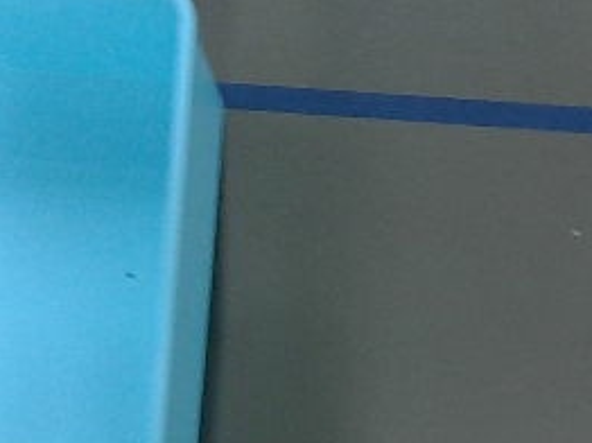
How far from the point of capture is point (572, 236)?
419 mm

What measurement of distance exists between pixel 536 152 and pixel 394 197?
6.2 centimetres

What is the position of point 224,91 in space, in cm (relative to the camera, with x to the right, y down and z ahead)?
(-2.9, -5.4, 43.9)

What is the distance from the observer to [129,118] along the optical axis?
43.4cm

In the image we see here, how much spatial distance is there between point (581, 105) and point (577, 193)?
3.7 centimetres

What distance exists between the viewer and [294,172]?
43.1 centimetres

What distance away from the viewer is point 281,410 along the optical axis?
1.376ft

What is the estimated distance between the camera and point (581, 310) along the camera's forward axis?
415 mm

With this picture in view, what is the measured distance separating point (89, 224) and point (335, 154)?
0.103 metres

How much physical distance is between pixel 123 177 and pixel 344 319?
4.20 inches

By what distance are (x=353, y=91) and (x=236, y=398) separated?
0.442 feet

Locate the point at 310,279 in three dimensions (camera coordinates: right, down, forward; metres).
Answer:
(0.006, 0.023, 0.425)

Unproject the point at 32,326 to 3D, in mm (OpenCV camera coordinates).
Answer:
(-104, 42, 427)

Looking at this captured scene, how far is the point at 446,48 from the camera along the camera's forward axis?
43.4 centimetres

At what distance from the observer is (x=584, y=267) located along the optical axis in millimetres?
417

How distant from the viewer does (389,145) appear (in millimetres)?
430

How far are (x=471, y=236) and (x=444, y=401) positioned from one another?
2.66 inches

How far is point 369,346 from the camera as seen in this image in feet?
1.376
